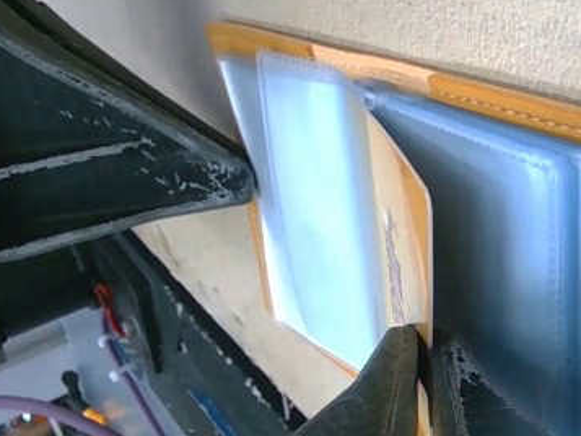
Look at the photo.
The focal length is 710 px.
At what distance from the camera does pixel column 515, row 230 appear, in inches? 4.9
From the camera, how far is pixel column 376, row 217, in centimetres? 17.0
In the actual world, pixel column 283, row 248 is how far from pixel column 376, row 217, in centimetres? 5.6
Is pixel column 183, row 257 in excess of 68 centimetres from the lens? No
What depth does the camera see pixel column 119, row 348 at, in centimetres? 55.7
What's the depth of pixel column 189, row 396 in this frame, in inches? 16.5
